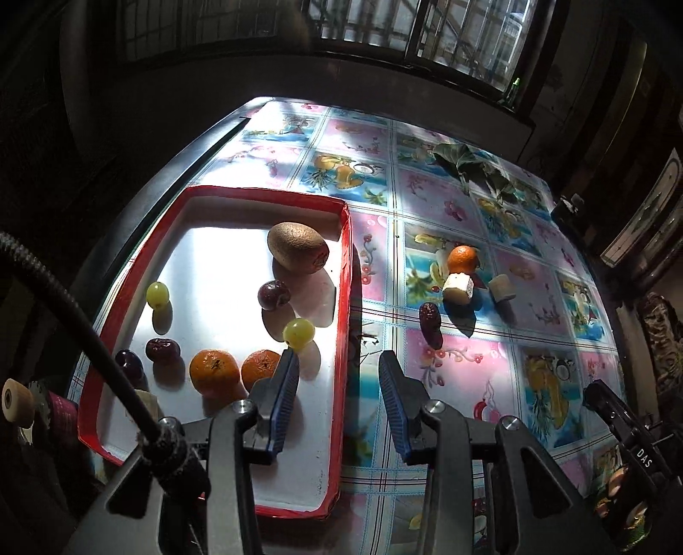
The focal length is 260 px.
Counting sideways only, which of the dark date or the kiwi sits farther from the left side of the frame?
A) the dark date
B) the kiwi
A)
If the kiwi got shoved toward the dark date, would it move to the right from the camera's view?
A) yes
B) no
A)
